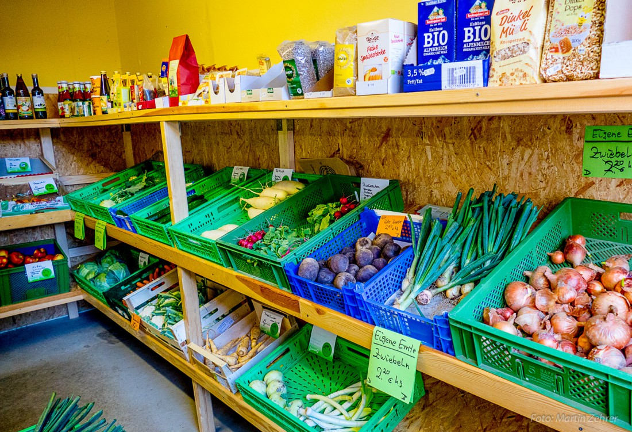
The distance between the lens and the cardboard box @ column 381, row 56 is 1.29 m.
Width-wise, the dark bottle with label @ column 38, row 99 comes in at 0.06 m.
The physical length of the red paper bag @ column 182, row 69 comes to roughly 0.26 m.
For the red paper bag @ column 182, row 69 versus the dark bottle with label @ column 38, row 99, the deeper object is the dark bottle with label.
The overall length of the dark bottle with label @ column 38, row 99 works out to 0.26 m.
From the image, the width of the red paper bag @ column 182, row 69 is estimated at 0.10 m.
